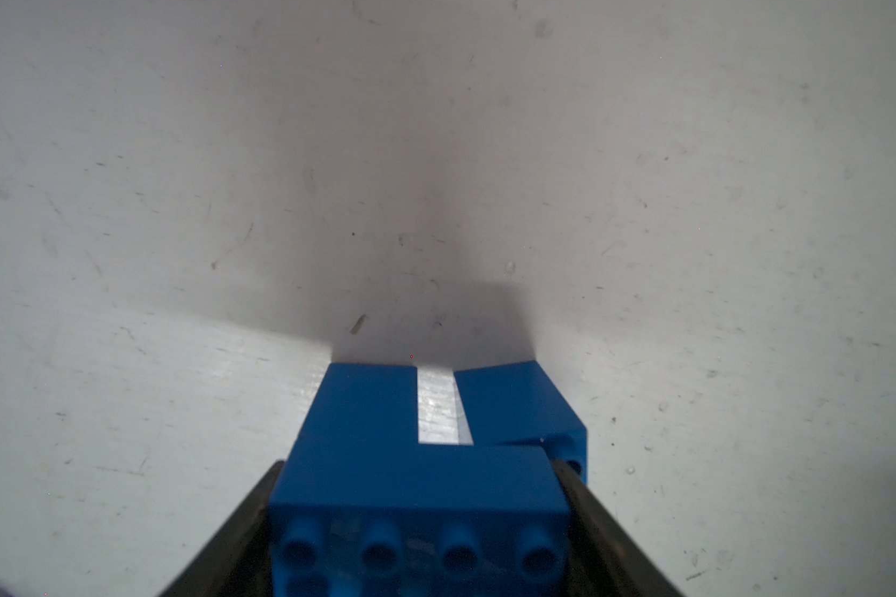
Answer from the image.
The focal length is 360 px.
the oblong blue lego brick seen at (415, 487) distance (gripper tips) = 1.9 centimeters.
